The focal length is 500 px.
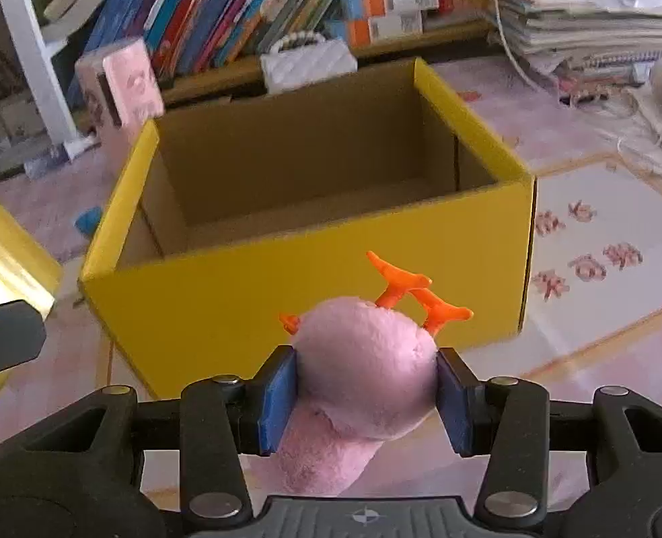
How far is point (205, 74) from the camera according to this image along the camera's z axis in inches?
28.89

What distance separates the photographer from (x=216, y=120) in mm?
415

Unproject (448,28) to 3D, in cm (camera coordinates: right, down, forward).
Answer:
(18.5, -38.3, 72.5)

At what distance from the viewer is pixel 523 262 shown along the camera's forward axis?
265 mm

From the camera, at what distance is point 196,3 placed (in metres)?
0.666

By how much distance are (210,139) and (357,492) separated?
1.028ft

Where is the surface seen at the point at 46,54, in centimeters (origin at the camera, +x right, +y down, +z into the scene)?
(-42.2, -30.4, 60.1)

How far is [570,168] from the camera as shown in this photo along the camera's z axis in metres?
0.446

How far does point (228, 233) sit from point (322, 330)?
1.118 ft

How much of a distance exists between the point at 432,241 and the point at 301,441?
148 millimetres

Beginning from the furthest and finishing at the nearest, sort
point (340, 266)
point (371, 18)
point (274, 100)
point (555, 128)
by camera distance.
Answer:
point (371, 18) > point (555, 128) > point (274, 100) > point (340, 266)

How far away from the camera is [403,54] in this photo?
74.0cm

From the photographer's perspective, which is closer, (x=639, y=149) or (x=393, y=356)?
(x=393, y=356)

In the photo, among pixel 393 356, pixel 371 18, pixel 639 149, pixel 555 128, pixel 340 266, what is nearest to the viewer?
pixel 393 356

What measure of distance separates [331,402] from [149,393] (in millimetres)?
214

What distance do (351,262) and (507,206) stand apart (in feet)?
0.274

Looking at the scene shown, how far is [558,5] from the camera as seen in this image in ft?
1.678

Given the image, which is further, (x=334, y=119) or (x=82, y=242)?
(x=82, y=242)

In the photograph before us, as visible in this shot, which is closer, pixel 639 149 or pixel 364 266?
pixel 364 266

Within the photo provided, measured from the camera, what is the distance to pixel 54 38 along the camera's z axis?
61.5 centimetres

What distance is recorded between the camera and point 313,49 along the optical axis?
2.163 feet

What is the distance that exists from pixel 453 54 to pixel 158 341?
2.214 feet

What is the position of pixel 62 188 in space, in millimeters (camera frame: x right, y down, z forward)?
(-366, -103, 608)
